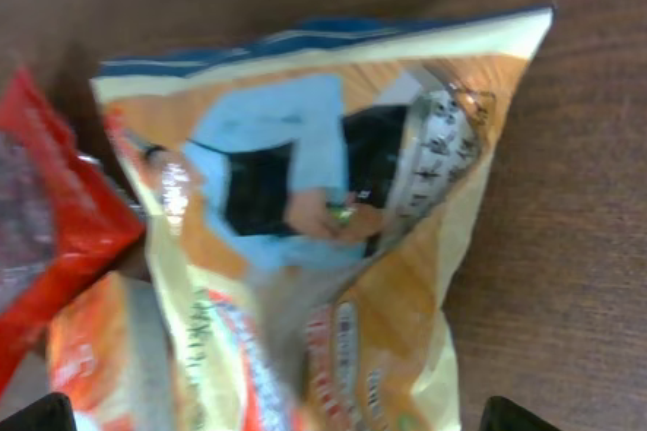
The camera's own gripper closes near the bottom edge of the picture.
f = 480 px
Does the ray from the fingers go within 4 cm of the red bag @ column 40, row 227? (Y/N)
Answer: N
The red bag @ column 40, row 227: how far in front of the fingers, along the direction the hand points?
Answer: 105 mm
